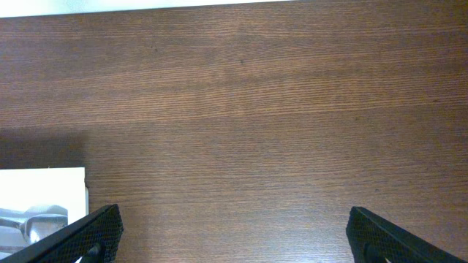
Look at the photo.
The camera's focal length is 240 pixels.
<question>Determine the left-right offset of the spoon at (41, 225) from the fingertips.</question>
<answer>left by 229 millimeters</answer>
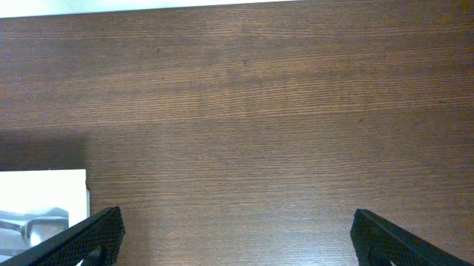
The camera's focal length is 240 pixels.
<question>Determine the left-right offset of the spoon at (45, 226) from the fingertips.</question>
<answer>left by 224 millimeters</answer>
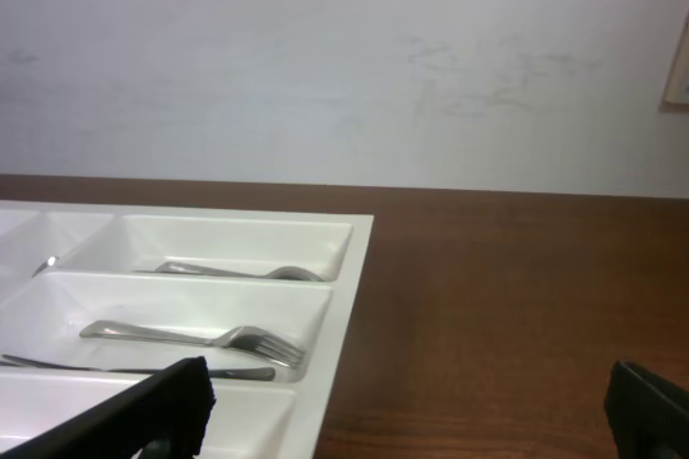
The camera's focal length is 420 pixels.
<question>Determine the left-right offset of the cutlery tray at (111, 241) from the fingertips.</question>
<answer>left by 291 millimeters</answer>
